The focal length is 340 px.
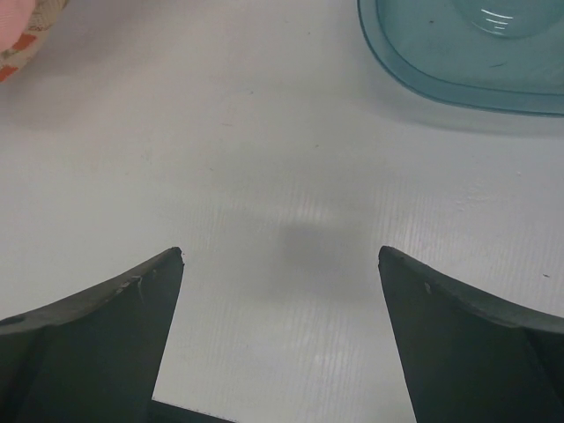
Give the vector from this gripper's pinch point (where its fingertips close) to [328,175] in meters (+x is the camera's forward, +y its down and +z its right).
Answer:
(0.148, -0.053, 0.041)

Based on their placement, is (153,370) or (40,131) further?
(40,131)

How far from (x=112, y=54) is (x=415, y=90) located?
0.287 m

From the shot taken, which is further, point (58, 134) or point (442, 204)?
point (58, 134)

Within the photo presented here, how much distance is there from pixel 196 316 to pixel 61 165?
20.3 centimetres

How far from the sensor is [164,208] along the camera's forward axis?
32.2 centimetres

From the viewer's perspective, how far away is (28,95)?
347mm

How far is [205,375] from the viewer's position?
1.030 feet

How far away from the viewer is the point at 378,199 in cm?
29.1

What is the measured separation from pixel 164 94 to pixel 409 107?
0.223 m

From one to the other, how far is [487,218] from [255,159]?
7.89 inches

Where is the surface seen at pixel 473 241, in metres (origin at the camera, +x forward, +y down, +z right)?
(0.277, 0.020, 0.155)

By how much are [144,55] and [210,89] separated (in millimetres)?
76

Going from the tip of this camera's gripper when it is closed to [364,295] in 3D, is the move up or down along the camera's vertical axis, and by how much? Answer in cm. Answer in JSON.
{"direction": "down", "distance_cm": 5.0}

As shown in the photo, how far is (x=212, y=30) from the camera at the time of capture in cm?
31.7

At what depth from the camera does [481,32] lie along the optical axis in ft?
0.920

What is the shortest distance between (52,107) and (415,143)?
1.150 feet

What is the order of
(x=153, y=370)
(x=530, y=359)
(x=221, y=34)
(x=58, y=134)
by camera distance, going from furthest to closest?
(x=58, y=134)
(x=221, y=34)
(x=153, y=370)
(x=530, y=359)

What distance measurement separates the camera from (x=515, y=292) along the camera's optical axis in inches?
10.69

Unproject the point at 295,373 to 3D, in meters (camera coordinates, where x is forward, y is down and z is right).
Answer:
(0.300, 0.138, 0.011)

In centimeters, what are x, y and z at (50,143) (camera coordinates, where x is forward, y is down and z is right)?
(34.2, -7.3, -23.4)

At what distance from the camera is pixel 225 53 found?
0.314 metres

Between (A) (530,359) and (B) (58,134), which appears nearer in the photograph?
(A) (530,359)

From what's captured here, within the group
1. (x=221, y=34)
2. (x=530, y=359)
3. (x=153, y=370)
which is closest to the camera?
(x=530, y=359)

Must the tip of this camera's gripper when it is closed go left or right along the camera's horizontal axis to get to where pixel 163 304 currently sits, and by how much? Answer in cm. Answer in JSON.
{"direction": "left", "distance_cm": 4.3}

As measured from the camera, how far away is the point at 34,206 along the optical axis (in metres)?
0.345

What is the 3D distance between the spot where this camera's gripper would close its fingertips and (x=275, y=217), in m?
0.156
